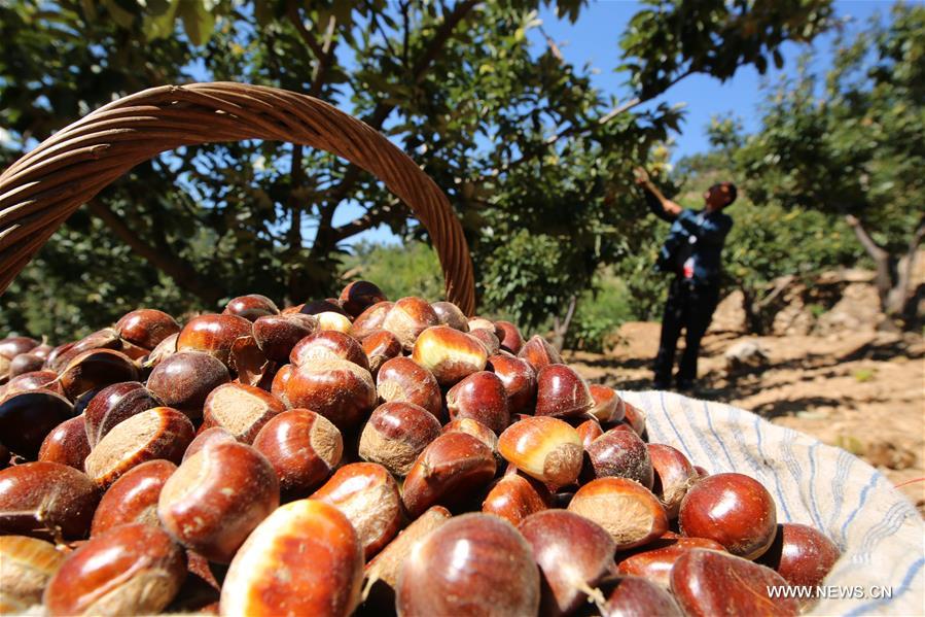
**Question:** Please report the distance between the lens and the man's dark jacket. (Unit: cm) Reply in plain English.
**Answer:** The man's dark jacket has a depth from the camera of 484 cm.

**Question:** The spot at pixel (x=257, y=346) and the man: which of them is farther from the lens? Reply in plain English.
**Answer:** As for the spot at pixel (x=257, y=346) and the man, the farther away is the man.

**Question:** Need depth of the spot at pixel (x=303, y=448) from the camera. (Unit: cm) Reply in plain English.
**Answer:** The distance between the lens and the spot at pixel (x=303, y=448) is 160 cm.

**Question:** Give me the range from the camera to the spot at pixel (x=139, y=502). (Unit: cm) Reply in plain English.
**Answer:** From where the picture was taken, the spot at pixel (x=139, y=502) is about 152 cm away.

